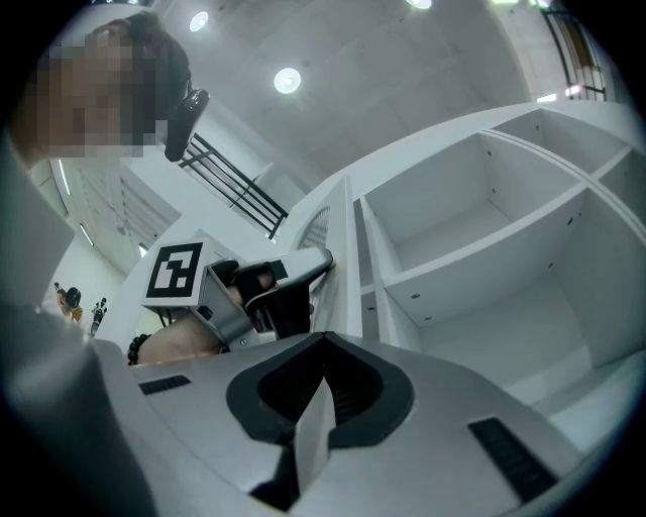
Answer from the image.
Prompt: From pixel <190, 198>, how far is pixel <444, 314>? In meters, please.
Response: roughly 1.944 meters

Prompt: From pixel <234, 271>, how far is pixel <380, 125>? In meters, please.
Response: roughly 4.705 meters

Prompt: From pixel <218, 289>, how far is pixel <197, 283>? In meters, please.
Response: roughly 0.018 meters

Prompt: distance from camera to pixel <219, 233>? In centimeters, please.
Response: Roughly 130.6 centimeters.

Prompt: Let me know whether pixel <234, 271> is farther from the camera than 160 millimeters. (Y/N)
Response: N

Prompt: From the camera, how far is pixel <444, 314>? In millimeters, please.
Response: About 272 millimeters from the camera.

